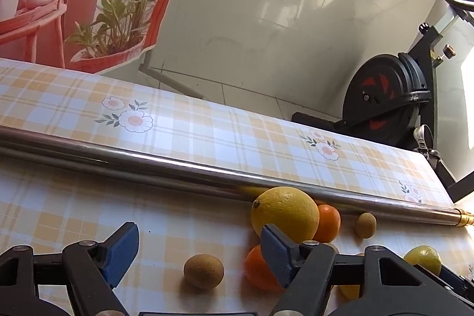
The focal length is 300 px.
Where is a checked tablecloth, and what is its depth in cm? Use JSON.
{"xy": [22, 191], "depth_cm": 22.4}
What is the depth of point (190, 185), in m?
0.266
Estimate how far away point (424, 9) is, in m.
1.073
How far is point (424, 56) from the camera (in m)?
0.880
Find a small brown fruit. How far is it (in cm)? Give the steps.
Pixel: (203, 271)
Edge pixels: (183, 265), (223, 278)
Apparent size = sqrt((223 - 183)^2 + (278 - 265)^2) = 42 px
Real size: about 3.0 cm
Depth = focal length * real size / apparent size = 300 * 3.0 / 42 = 21.4 cm
